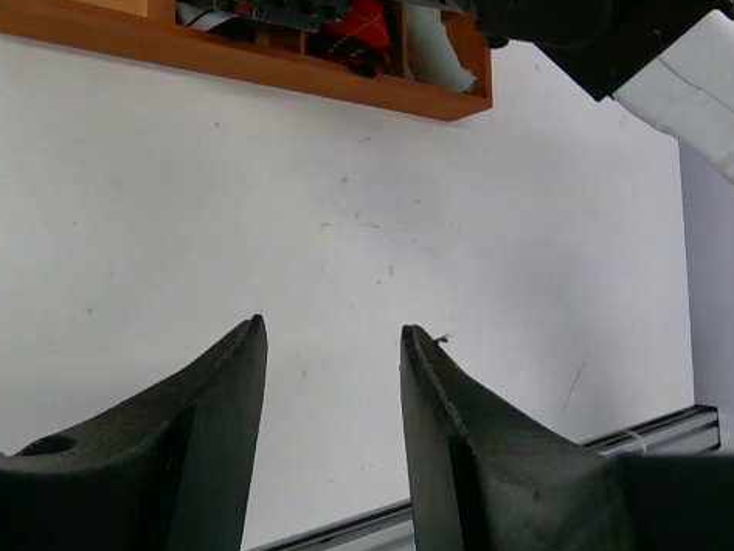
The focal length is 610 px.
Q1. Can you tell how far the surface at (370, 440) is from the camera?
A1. Its depth is about 18.2 inches.

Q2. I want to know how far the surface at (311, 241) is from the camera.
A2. Roughly 17.2 inches.

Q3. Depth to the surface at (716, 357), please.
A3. Looks like 30.0 inches.

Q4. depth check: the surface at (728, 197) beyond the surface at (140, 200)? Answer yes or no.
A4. Yes.

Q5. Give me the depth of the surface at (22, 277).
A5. Approximately 12.9 inches.

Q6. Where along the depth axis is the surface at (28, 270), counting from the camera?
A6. Estimated at 13.0 inches.

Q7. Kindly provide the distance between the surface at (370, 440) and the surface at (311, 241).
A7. approx 6.2 inches

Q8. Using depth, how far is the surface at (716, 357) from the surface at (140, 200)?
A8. I'd say 28.1 inches.

